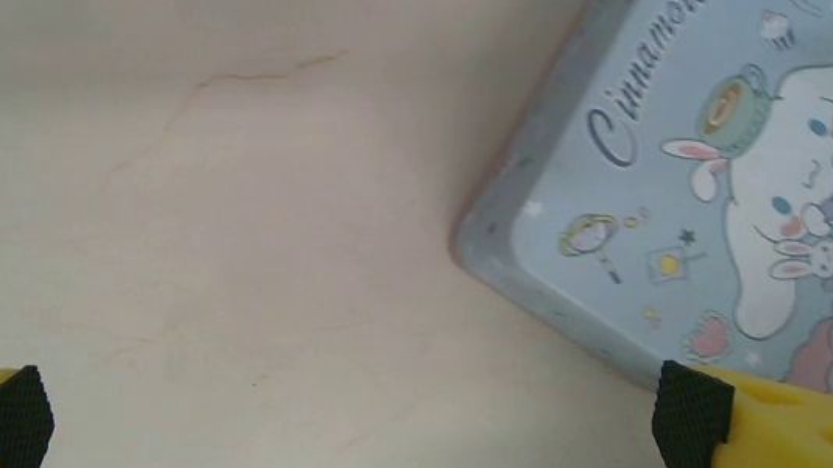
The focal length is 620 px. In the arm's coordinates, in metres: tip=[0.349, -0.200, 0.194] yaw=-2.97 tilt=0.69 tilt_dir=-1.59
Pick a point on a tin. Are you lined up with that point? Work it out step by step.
Tin: pixel (688, 195)
Going straight down, the gripper lands at: (291, 333)
Offset right in the picture ~ 0.134 m
Offset up in the picture ~ 0.048 m
Picture right, in the arm's axes = (cos(yaw), sin(yaw)) = (cos(-2.97), sin(-2.97)) = (-0.985, -0.171)
Picture up, in the arm's axes = (-sin(yaw), cos(yaw)) = (0.171, -0.985)
Move = offset right * picture right + offset up * picture up = 0.134 * (-0.985, -0.171) + 0.048 * (0.171, -0.985) = (-0.124, -0.070) m
Goal = tip + move = (0.349, -0.200) + (-0.124, -0.070) = (0.225, -0.270) m
Distance to move = sqrt((-0.124)**2 + (-0.070)**2) = 0.142 m
Lined up (within 0.02 m)? 0.142 >= 0.02, so no
